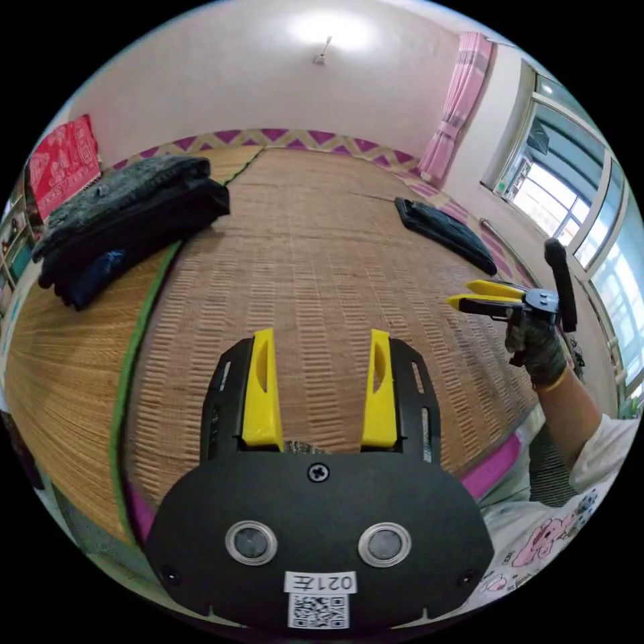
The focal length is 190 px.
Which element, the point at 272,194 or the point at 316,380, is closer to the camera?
the point at 316,380

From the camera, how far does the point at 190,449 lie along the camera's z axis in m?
0.152

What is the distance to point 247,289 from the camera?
0.927ft

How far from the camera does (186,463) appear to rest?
14.2cm

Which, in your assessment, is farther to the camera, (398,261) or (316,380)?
(398,261)

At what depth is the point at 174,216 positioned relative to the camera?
26.0 centimetres

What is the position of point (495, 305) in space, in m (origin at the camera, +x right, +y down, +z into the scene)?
(0.274, -0.038, 0.230)

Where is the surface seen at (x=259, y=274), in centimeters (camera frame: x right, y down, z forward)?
(-11.2, -9.3, 30.3)

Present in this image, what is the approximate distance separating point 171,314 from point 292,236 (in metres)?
0.279

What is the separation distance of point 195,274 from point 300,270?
18.7cm

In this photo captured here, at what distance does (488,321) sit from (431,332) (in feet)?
0.729

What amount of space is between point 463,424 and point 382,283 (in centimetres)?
28.5

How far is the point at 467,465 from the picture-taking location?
7.45 inches

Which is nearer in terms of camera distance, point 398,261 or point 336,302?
point 336,302

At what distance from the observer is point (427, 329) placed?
308mm

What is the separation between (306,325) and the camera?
0.268m

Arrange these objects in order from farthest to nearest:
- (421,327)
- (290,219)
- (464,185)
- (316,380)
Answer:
(464,185) > (290,219) > (421,327) > (316,380)

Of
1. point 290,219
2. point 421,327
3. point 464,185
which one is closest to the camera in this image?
point 421,327

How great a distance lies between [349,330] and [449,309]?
245 millimetres

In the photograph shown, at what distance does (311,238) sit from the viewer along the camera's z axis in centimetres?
38.4

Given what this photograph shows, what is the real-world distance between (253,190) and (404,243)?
495 millimetres

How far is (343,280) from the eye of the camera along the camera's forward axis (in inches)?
13.00

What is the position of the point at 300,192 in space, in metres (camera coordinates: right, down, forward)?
(-0.081, -0.454, 0.534)
